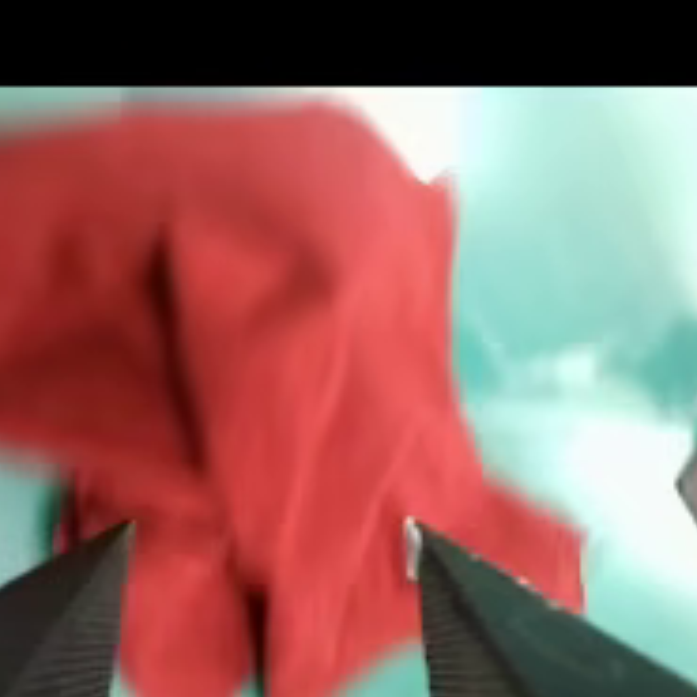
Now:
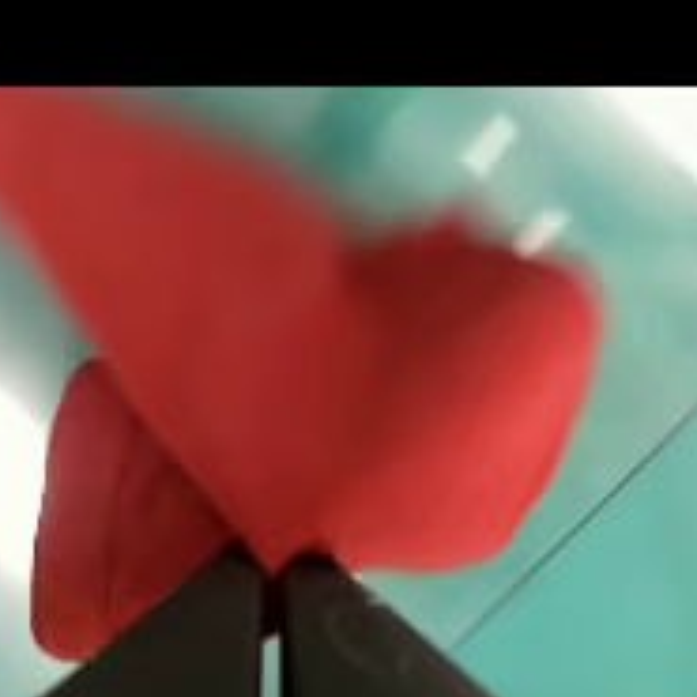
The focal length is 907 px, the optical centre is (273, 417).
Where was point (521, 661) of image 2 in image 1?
out of view
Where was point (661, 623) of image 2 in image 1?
out of view
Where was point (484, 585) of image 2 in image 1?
out of view
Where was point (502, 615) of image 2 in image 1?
out of view
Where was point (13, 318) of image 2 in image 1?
out of view
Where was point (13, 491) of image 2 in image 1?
out of view
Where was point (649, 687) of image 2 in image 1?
out of view
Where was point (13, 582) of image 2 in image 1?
out of view
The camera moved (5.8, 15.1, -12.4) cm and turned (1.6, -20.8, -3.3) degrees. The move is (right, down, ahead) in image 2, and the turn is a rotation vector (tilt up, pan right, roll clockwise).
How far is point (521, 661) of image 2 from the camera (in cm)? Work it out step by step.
Match in image 1: out of view, so can't triangulate
Depth ≈ 53.2 cm
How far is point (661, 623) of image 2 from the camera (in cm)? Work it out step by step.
Match in image 1: out of view, so can't triangulate
Depth ≈ 54.7 cm
